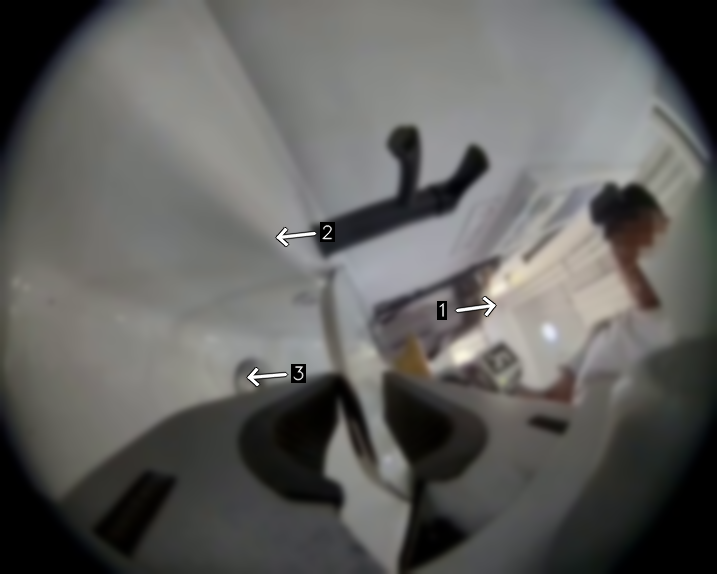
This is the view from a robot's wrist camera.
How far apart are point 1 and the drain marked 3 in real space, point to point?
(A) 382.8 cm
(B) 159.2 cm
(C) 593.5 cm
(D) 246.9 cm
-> C
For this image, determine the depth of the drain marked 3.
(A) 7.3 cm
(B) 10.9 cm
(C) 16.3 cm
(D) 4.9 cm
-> C
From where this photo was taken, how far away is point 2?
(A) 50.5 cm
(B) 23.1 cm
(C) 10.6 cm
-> C
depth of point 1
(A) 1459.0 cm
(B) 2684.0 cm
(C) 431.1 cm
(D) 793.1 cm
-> C
